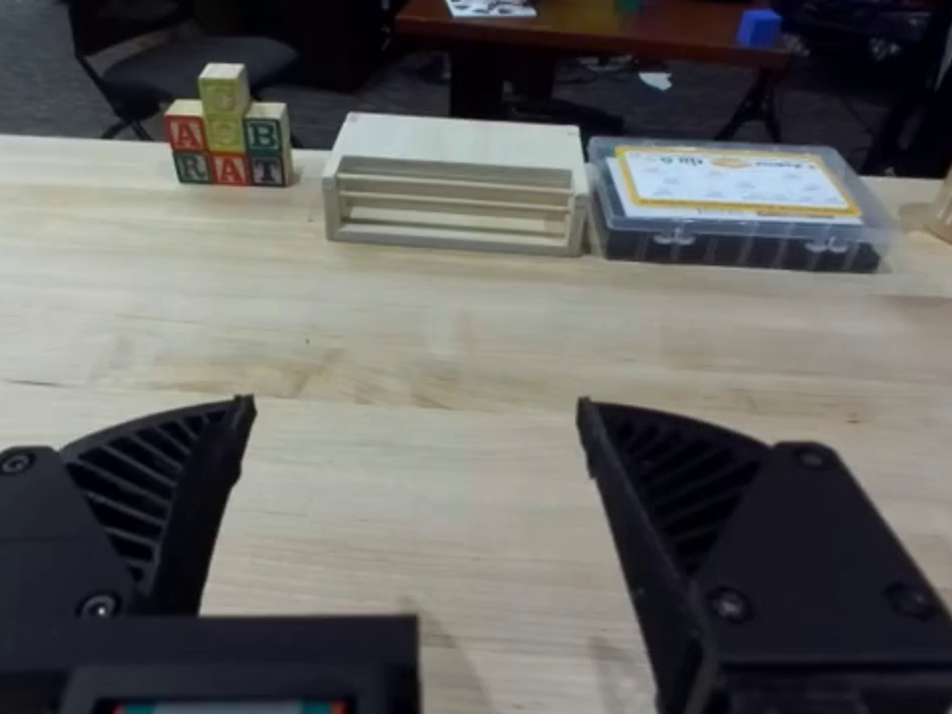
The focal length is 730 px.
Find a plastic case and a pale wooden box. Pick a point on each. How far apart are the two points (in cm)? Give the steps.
Plastic case: at (790, 244), depth ≈ 50.2 cm
Pale wooden box: at (465, 185), depth ≈ 52.7 cm
Difference across the image ≈ 22.8 cm
Depth difference = 52.7 − 50.2 = 2.5 cm
Distance = √(difference across the image² + depth difference²) = √(22.8² + 2.5²) = 22.9 cm
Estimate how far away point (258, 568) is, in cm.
32.8
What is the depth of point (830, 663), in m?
0.098
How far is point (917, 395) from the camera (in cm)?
42.0
